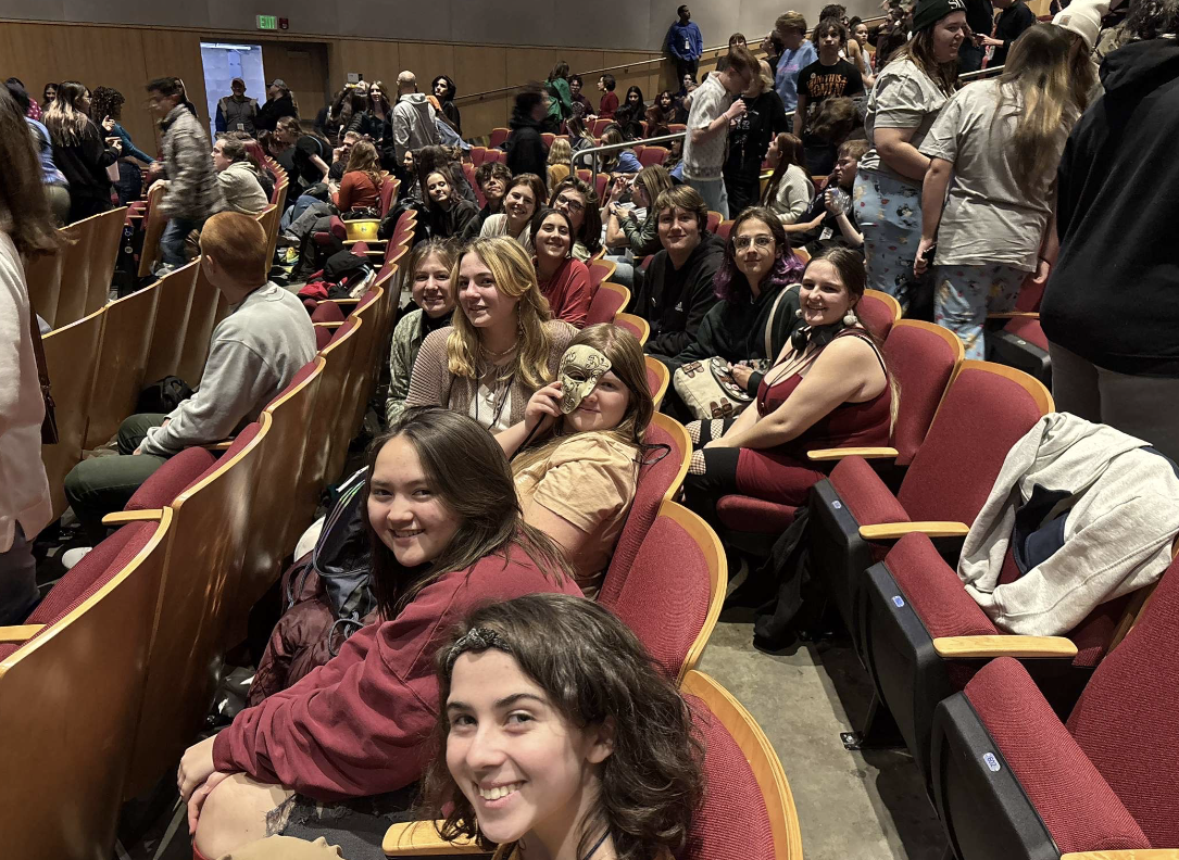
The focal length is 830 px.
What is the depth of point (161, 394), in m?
3.258
